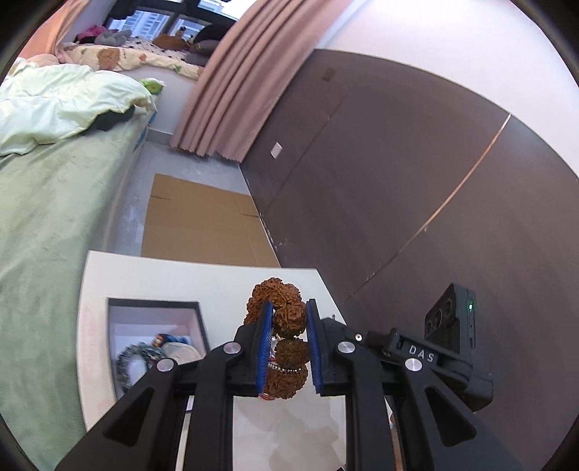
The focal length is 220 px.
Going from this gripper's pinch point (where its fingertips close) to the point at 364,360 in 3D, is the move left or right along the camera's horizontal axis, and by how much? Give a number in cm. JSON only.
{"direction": "right", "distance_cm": 2.7}

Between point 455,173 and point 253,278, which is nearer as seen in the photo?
point 253,278

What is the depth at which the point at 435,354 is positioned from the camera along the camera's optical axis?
0.119 meters

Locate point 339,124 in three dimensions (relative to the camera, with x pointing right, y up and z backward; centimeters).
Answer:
(24.8, 61.2, -95.6)

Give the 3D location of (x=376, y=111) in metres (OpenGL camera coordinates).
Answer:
(0.385, 0.603, -0.789)

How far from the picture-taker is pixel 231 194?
1405 mm

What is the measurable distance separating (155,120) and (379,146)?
4.906ft

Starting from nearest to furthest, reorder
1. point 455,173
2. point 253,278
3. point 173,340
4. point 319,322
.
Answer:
1. point 319,322
2. point 173,340
3. point 253,278
4. point 455,173

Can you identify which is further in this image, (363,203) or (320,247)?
(320,247)

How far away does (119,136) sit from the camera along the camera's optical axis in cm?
44.0

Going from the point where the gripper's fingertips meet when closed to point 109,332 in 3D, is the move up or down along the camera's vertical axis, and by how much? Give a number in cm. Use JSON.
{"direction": "down", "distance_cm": 4.3}

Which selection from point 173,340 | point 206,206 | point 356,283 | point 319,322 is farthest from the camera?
point 206,206

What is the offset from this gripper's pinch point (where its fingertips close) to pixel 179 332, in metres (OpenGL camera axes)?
(-0.135, -0.069, -0.106)

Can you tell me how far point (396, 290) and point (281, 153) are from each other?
41.15 inches

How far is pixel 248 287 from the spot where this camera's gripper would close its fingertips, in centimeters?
24.0

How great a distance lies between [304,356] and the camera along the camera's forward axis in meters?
0.109

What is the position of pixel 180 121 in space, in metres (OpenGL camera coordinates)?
(-0.749, 0.870, -1.210)

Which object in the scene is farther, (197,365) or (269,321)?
(269,321)

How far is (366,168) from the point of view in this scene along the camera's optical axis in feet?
2.715

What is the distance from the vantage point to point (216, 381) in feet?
0.191

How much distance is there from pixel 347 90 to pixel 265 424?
130.4cm

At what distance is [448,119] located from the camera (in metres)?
0.542

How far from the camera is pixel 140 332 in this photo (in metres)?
0.204

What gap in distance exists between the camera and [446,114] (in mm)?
547

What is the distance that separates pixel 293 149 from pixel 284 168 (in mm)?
130

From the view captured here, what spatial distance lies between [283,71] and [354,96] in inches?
27.16

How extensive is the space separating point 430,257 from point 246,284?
0.570 m
